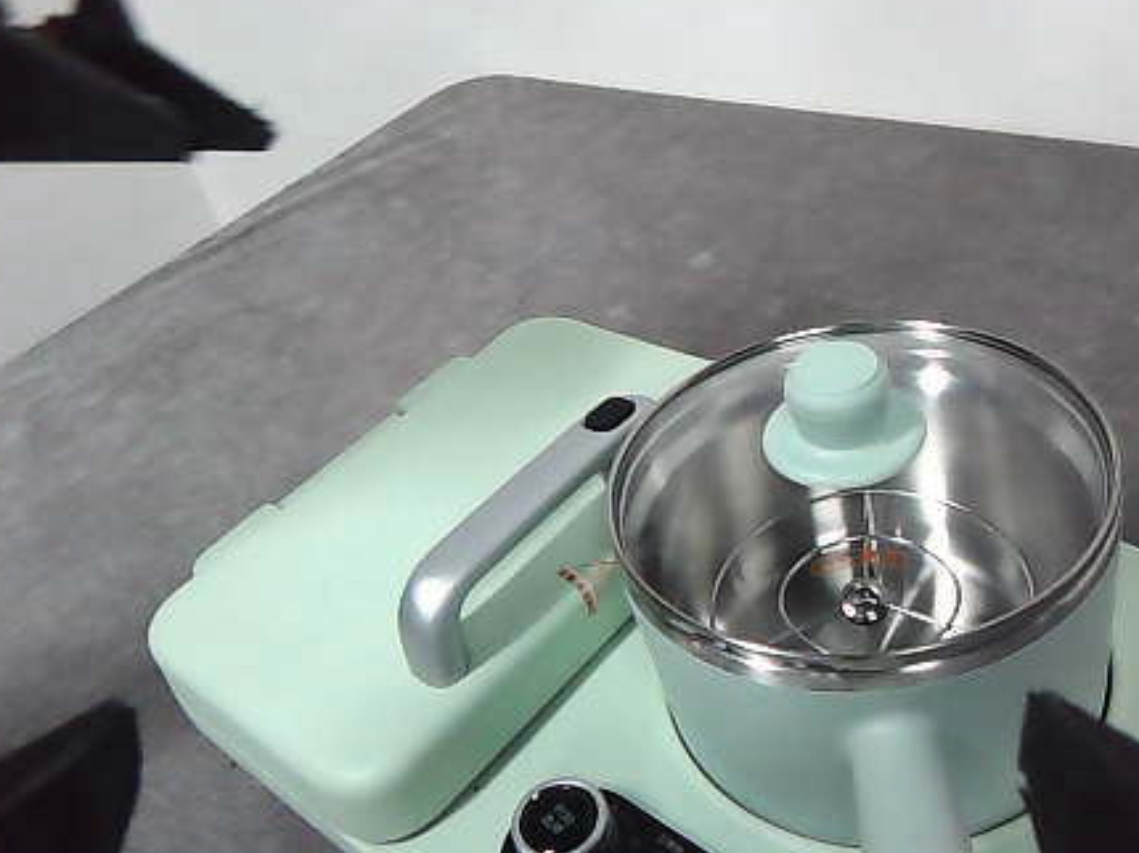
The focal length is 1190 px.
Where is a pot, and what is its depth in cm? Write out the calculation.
Location: (864, 517)
Edges: (724, 788), (1052, 366)
Size in pixels = sqrt((1052 - 724)**2 + (788 - 366)**2) = 534 px
Actual size ~ 17.3 cm
Distance from the camera = focal length * actual size / size in pixels = 1190 * 17.3 / 534 = 38.6 cm
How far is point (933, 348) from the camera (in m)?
0.405
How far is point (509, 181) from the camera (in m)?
0.925
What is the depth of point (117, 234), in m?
1.596
